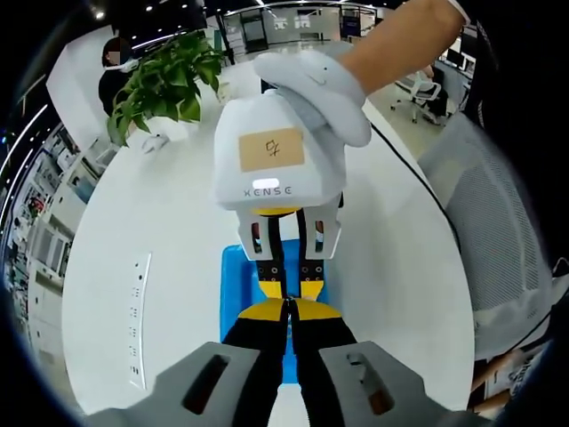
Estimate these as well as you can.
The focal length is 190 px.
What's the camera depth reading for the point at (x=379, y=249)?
around 25.5 cm
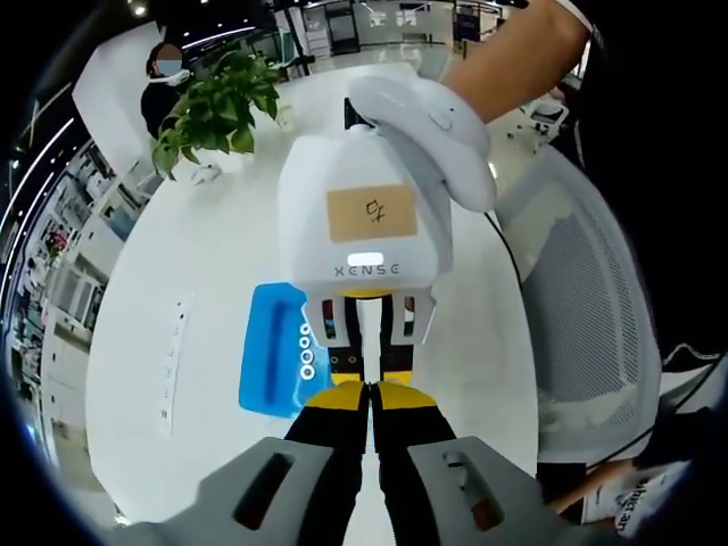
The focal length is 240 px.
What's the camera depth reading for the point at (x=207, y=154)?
around 51.5 cm
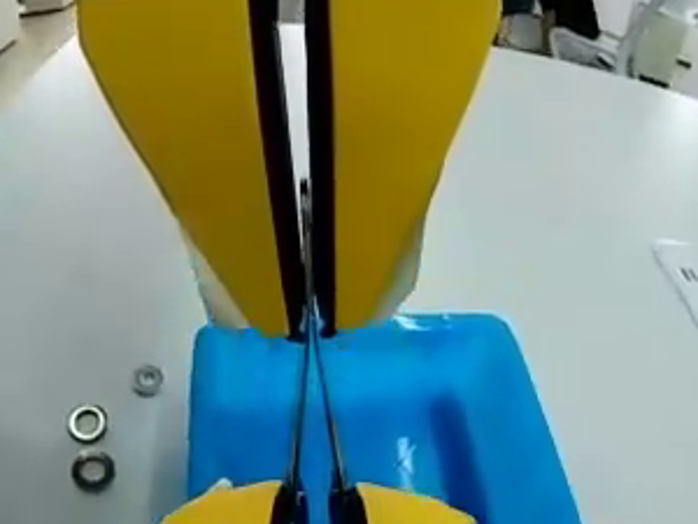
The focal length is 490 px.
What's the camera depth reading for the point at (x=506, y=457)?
around 17.2 cm
